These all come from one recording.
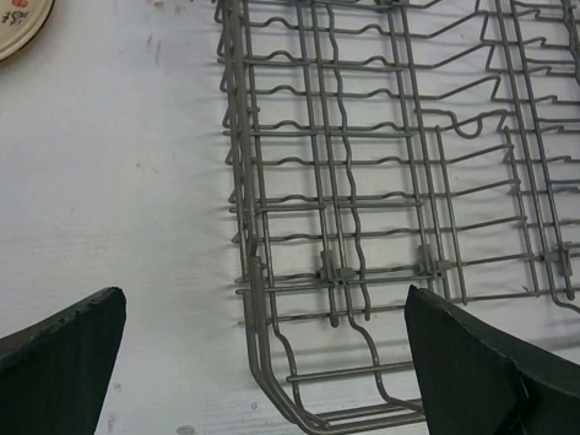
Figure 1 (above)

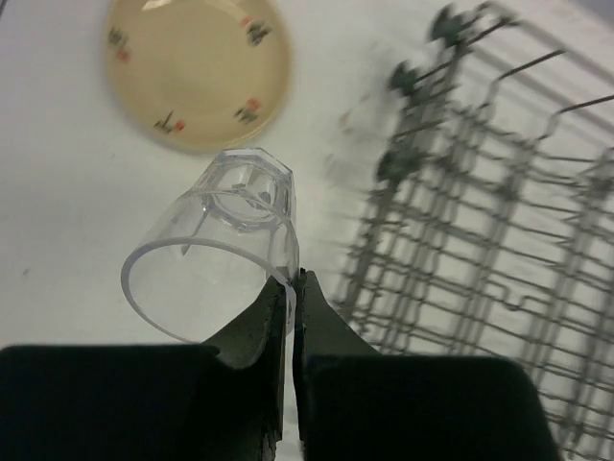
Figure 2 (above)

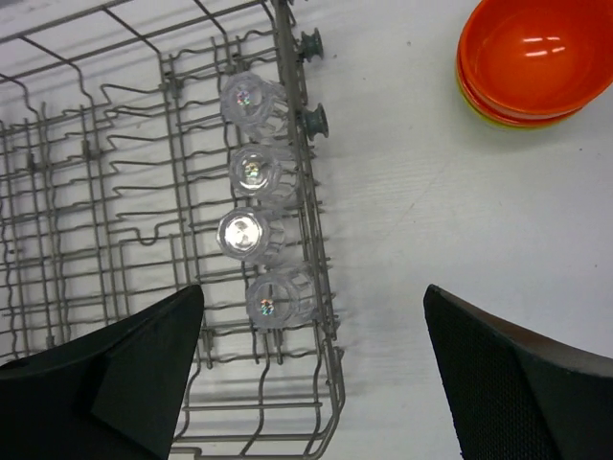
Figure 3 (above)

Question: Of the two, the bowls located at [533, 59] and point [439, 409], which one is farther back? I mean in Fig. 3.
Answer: point [439, 409]

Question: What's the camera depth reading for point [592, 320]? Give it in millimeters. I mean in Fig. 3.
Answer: 334

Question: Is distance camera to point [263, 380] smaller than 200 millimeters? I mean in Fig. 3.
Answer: no

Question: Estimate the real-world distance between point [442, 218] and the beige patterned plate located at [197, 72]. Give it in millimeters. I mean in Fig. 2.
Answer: 279

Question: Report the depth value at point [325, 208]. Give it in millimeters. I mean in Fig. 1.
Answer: 369

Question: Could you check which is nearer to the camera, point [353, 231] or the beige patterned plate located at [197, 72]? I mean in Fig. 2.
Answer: beige patterned plate located at [197, 72]

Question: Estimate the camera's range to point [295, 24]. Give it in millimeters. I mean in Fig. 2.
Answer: 350

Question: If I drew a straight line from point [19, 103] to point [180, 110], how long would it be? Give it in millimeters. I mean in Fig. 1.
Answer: 110

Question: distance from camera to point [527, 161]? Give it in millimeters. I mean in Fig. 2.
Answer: 419

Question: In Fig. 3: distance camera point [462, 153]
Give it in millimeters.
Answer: 361

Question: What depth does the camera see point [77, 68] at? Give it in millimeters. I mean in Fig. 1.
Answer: 348

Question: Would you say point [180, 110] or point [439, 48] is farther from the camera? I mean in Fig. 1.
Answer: point [439, 48]

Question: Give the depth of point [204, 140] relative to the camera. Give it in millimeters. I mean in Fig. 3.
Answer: 425

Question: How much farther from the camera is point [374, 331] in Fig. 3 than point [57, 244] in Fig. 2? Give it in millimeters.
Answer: 62

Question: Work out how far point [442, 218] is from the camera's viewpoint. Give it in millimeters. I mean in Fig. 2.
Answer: 398

